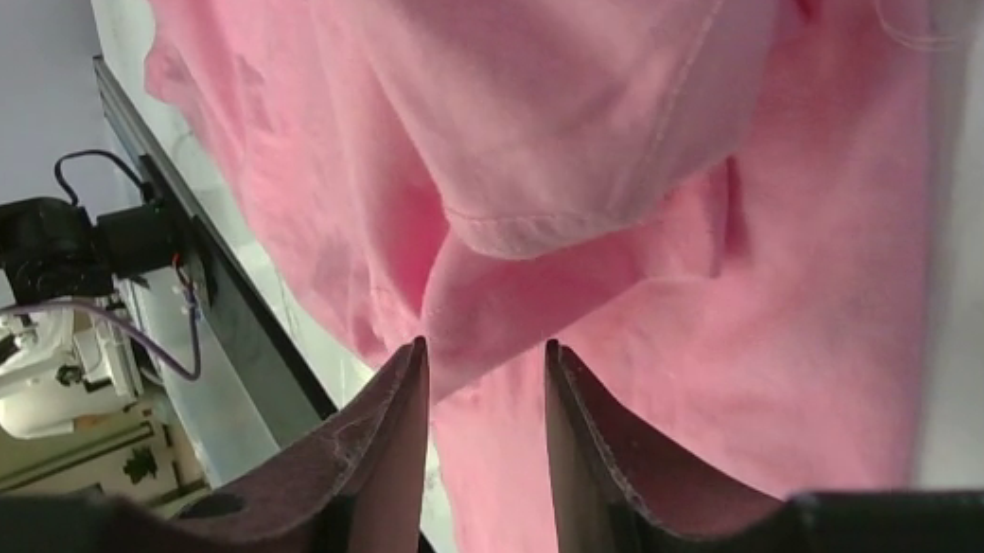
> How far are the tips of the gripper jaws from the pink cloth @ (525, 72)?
6.0 centimetres
